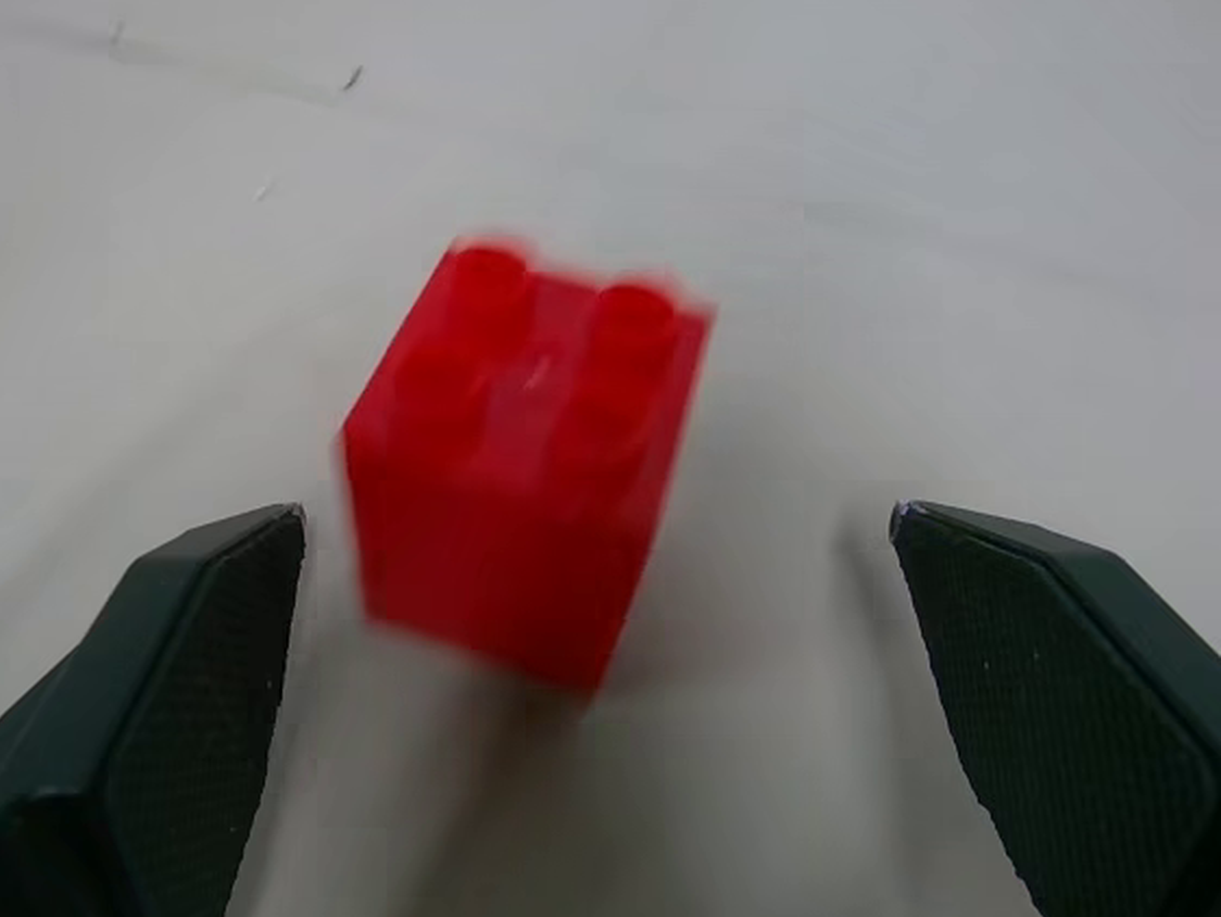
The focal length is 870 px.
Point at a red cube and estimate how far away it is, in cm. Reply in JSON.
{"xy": [513, 424], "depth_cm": 8.5}
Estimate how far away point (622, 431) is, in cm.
8.1
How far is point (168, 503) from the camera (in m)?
0.115
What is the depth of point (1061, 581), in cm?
7.1
